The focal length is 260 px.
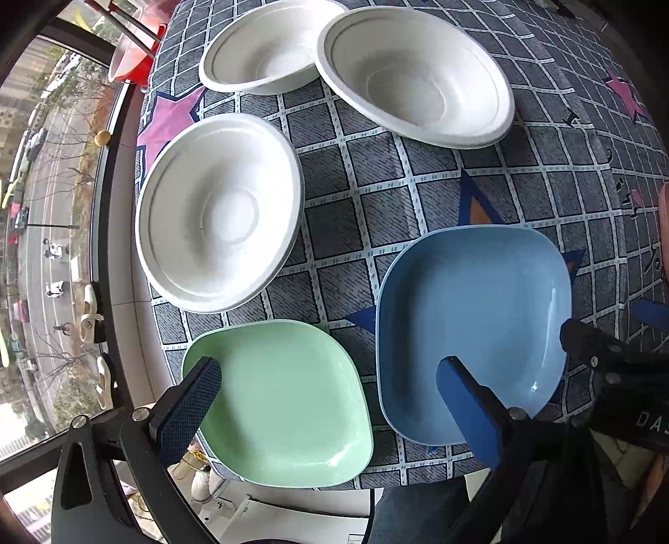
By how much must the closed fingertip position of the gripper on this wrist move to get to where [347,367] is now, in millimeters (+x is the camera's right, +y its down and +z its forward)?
(12, 23, 38)

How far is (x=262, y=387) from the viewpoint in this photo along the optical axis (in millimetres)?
188

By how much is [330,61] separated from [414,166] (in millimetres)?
92

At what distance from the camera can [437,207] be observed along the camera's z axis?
158 mm

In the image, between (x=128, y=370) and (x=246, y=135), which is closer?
(x=246, y=135)

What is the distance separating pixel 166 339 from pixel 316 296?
0.156 metres

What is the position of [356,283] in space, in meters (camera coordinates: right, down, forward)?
(0.017, 0.000, 0.172)

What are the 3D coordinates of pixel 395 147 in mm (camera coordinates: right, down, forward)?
(46, -96, 160)

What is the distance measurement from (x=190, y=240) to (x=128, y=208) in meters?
1.185

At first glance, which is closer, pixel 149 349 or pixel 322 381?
pixel 322 381

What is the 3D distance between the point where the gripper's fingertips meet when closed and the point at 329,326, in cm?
4.8

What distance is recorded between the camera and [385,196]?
0.541ft

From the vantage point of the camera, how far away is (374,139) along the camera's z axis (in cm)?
16.2

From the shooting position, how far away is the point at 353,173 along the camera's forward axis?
0.552ft

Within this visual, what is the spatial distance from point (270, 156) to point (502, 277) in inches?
7.03

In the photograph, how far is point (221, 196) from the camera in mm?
184

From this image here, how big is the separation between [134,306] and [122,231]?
367 mm

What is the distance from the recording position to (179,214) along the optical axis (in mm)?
175

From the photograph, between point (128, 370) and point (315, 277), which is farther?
point (128, 370)

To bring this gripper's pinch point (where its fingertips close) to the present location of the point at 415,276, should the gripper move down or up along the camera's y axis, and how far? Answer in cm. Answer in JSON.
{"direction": "up", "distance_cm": 3.9}

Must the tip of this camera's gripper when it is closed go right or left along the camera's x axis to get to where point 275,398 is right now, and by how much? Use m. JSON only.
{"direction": "left", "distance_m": 0.043}

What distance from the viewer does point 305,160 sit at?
173 mm

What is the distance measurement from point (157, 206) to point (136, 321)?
1.179 meters

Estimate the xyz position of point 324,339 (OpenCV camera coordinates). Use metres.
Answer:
(-0.004, 0.037, 0.168)

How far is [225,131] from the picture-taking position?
150 mm
